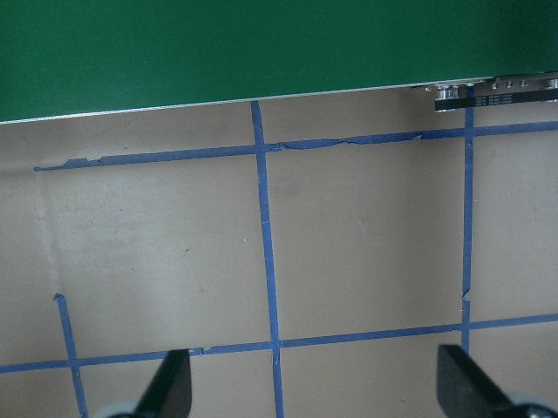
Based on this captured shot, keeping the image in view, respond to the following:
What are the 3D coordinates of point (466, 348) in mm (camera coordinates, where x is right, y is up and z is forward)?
(235, -178, 514)

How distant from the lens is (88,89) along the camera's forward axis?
363mm

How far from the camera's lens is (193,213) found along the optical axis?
465mm

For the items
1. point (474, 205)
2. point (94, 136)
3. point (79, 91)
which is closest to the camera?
point (79, 91)

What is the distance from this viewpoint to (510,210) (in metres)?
0.481

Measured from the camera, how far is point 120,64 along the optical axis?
361 mm

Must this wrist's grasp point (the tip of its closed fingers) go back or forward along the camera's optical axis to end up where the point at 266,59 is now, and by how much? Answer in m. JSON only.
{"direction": "forward", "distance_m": 0.205}

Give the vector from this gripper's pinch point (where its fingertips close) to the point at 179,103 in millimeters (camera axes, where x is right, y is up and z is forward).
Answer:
(-104, 154, 208)

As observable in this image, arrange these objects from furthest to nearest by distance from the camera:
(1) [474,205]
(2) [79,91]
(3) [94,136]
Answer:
(1) [474,205] → (3) [94,136] → (2) [79,91]

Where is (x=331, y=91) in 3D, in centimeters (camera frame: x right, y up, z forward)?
(4.7, 10.8, 37.2)

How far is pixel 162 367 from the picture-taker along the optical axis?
13.1 centimetres

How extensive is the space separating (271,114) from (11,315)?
386 millimetres

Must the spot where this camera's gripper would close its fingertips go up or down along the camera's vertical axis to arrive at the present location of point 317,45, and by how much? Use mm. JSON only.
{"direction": "up", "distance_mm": 205}

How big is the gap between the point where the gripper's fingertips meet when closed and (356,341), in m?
0.371

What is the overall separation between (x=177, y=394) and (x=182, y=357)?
0.044ft

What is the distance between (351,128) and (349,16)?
0.125 meters

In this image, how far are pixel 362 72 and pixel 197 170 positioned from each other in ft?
0.673

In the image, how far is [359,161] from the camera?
18.19 inches

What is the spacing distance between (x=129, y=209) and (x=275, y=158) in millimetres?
175

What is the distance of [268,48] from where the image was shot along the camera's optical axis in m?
0.364

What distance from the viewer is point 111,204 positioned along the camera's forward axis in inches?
18.05

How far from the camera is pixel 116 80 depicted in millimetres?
363

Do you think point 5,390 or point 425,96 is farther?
point 5,390

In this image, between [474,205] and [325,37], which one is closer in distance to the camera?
[325,37]

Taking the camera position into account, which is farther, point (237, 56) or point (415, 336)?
point (415, 336)

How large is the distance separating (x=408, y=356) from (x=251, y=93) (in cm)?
37.6

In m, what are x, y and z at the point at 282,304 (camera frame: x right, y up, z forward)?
(0.001, -0.116, 0.491)
